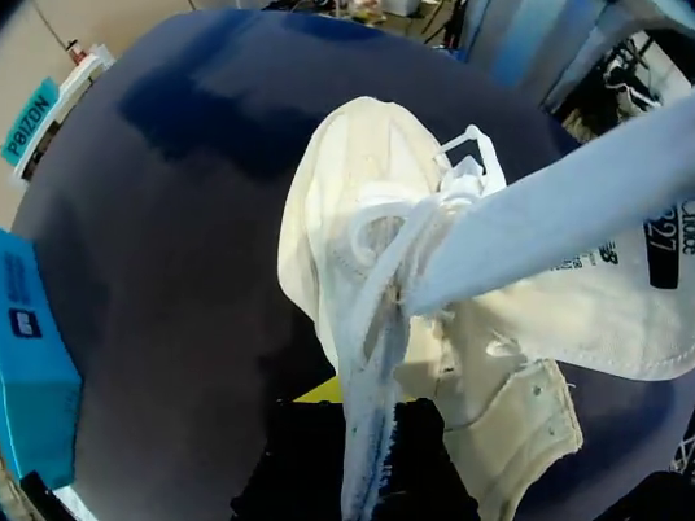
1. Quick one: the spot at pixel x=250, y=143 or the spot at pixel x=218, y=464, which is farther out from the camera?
The spot at pixel x=250, y=143
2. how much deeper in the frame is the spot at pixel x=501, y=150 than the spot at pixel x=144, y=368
Approximately 0.037 metres
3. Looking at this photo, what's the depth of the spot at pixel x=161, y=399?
Approximately 0.200 metres
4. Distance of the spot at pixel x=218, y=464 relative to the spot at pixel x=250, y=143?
Approximately 0.324 metres
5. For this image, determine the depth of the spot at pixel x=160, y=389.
Approximately 0.203 metres
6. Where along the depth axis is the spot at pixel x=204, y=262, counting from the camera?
Approximately 0.230 metres
